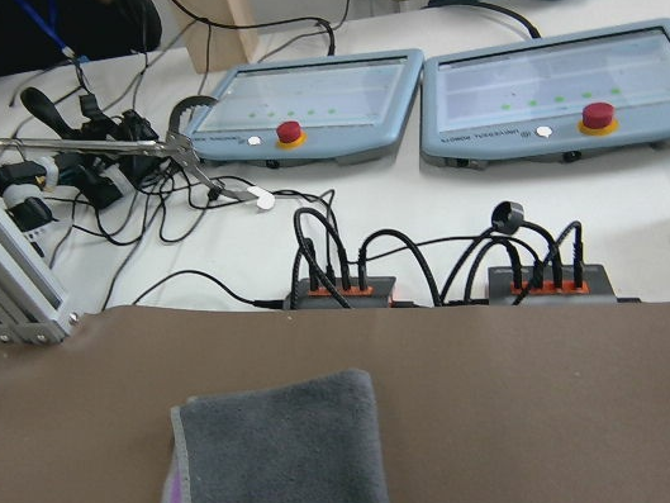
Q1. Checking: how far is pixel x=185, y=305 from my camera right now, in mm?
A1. I'd estimate 578 mm.

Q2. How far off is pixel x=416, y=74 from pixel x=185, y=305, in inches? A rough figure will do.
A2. About 16 in apart.

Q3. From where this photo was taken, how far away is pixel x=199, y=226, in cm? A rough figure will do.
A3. 67 cm, roughly.

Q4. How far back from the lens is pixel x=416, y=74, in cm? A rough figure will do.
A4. It's about 73 cm away.

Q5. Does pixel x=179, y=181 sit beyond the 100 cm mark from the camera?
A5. no

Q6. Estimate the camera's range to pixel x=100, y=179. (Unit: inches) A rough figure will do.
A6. Roughly 28 in from the viewpoint.

